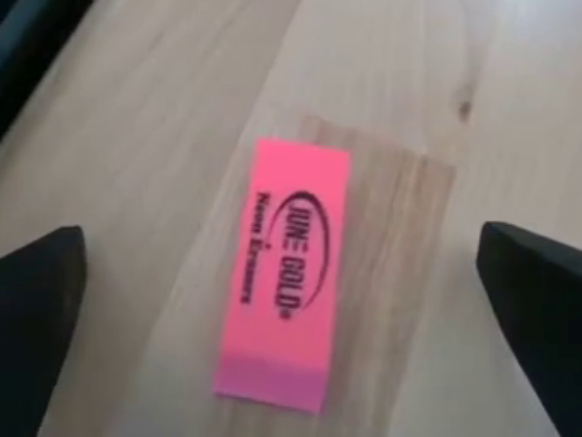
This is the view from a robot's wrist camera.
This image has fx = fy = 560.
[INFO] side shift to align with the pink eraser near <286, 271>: 0.001m left.
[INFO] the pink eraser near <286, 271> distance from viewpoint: 0.104m.
